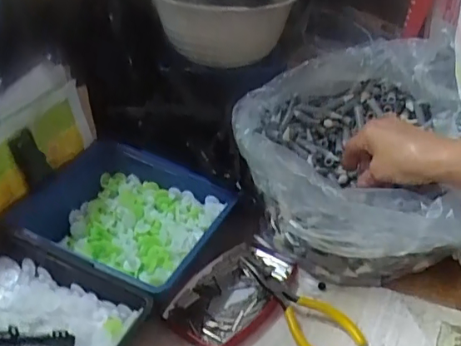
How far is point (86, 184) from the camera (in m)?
0.482
